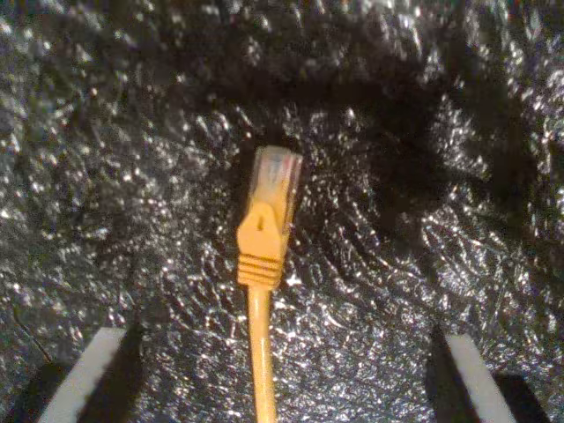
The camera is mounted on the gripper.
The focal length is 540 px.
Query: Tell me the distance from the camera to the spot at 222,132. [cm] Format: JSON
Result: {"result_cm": 13.7}
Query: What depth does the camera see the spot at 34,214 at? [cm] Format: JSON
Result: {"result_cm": 14.3}
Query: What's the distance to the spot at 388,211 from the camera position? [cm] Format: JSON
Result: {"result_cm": 15.1}
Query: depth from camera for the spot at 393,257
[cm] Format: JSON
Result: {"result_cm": 15.8}
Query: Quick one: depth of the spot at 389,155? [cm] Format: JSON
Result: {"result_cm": 14.3}
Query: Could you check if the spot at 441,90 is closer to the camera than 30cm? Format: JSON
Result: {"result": true}
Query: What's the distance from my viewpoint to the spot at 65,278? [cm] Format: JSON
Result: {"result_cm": 15.3}
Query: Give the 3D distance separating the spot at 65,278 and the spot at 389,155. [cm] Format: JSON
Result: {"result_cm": 9.6}
